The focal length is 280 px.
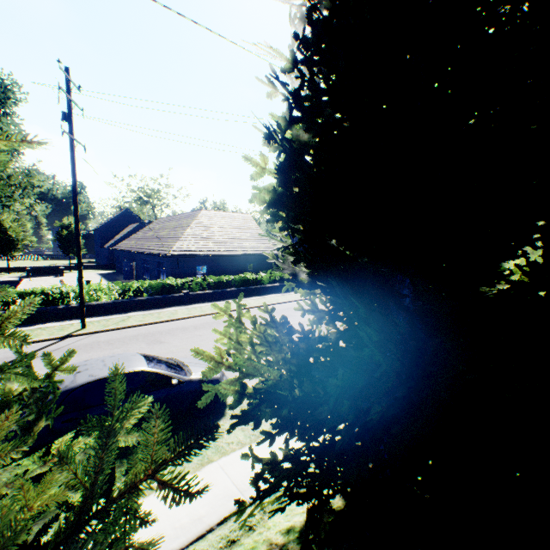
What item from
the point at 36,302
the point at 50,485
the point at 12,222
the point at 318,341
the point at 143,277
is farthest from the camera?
the point at 12,222

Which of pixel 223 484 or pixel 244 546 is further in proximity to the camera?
pixel 223 484

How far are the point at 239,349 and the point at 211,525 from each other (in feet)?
9.58

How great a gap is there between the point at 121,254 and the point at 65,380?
1428 inches

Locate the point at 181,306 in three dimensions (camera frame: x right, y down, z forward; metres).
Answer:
(-6.36, 2.14, 18.77)

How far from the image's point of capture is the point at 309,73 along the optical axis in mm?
2893

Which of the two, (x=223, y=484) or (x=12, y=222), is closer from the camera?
(x=223, y=484)

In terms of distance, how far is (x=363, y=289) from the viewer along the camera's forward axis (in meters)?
3.61

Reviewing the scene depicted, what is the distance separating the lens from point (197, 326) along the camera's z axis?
14.7 m

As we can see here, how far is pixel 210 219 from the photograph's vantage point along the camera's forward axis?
2736 centimetres

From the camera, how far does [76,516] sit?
859 millimetres

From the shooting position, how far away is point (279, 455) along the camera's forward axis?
18.6 feet

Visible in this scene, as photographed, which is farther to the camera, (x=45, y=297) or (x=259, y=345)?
(x=45, y=297)

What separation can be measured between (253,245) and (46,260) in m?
59.1

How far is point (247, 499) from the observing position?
183 inches

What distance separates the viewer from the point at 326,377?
3562 mm

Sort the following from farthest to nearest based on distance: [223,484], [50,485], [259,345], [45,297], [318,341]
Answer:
[45,297] → [223,484] → [318,341] → [259,345] → [50,485]

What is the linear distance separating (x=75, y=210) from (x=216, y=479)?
13397 millimetres

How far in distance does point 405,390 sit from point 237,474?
15.2 ft

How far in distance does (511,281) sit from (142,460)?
340cm

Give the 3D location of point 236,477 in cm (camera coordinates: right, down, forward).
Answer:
(-71, 376, 511)

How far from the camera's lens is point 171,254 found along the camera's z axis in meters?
20.9

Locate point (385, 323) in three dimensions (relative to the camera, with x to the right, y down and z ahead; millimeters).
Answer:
(947, 417, 2359)
